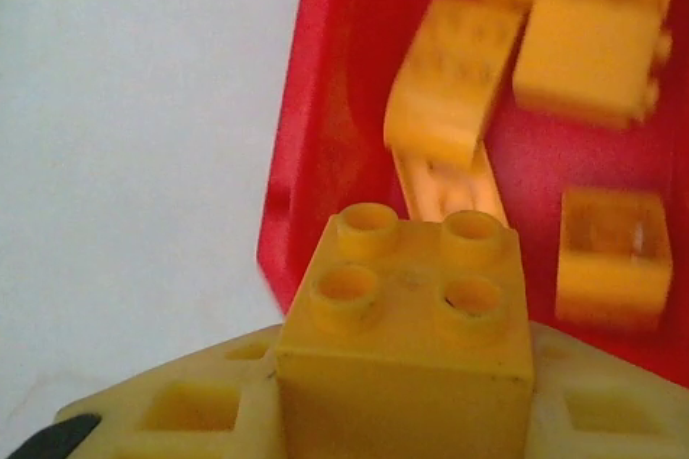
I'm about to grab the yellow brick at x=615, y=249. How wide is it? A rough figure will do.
3 centimetres.

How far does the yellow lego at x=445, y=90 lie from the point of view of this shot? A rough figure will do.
18 centimetres.

